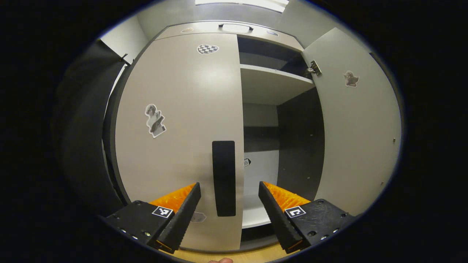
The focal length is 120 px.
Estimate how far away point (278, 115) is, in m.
0.485
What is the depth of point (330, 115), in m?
0.213
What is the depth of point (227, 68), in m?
0.189
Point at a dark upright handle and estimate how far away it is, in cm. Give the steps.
Pixel: (223, 178)
Endpoints: (213, 179), (235, 178)
Size in the image = √((235 - 213)² + (179 - 178)²) = 22 px
Physical size ≈ 2.8 cm
Depth = focal length × physical size / size in the image = 120 × 2.8 / 22 = 15.3 cm
